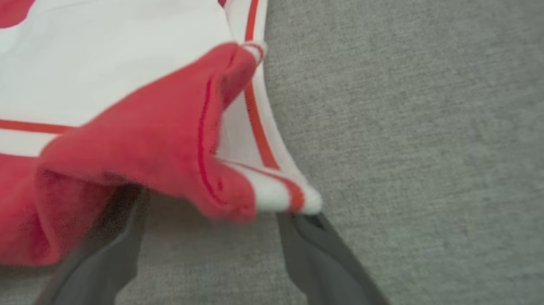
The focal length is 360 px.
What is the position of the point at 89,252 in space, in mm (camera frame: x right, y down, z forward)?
(-39, 22, 72)

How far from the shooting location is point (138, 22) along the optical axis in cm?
15.2

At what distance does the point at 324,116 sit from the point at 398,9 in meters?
0.06

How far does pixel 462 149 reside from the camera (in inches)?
4.71

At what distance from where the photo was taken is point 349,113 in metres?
0.13

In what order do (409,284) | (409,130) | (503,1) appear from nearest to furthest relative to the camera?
1. (409,284)
2. (409,130)
3. (503,1)

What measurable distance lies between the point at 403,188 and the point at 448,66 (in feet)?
0.16

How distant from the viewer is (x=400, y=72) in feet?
0.45

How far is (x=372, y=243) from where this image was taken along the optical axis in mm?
108

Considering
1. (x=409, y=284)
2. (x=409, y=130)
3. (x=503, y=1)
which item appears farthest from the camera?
(x=503, y=1)

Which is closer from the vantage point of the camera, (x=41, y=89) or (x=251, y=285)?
(x=251, y=285)

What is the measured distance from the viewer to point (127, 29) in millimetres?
152

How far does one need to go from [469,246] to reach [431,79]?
56mm

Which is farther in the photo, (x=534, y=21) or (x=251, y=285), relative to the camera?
(x=534, y=21)

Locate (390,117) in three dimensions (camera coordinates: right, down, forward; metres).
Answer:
(0.038, -0.011, 0.127)

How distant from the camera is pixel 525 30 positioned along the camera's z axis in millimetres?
139

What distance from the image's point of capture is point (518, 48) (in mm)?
136

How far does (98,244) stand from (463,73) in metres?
0.12

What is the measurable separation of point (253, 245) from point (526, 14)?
125 mm

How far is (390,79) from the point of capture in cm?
13.5

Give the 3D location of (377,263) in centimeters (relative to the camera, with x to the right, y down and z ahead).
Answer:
(2.8, 3.0, 10.6)

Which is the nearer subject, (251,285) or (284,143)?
(251,285)

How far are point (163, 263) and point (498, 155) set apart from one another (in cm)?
10.4
